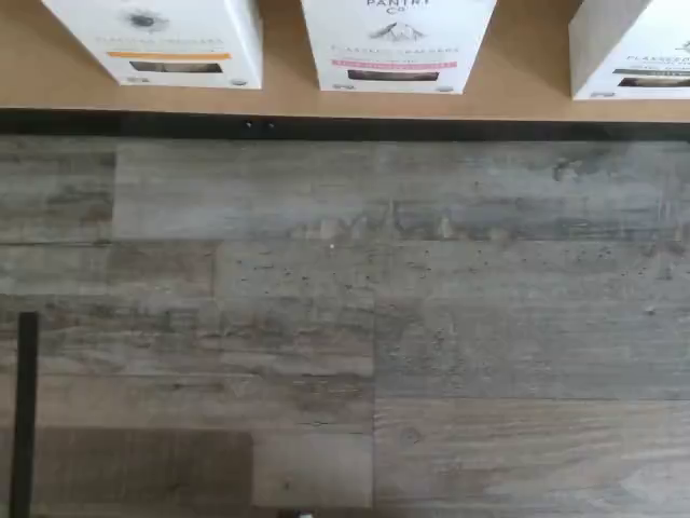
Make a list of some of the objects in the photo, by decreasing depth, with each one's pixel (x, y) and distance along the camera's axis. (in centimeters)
- black metal bar: [12, 121], 58.9 cm
- black metal bar: [21, 486], 58.5 cm
- white cracker box: [199, 43], 47.1 cm
- white cracker box: [369, 45], 45.3 cm
- white cracker box: [620, 49], 44.1 cm

